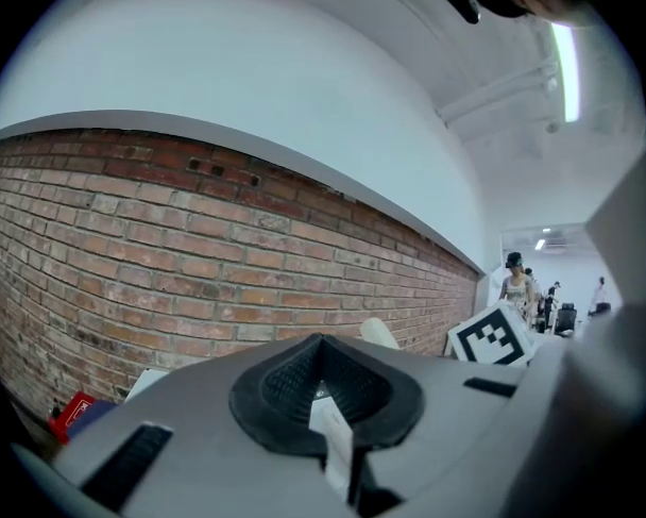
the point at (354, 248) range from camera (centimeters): 64.9
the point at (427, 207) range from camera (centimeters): 71.7
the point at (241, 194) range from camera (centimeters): 44.1
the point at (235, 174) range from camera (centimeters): 42.8
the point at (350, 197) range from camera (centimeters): 64.3
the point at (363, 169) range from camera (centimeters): 49.4
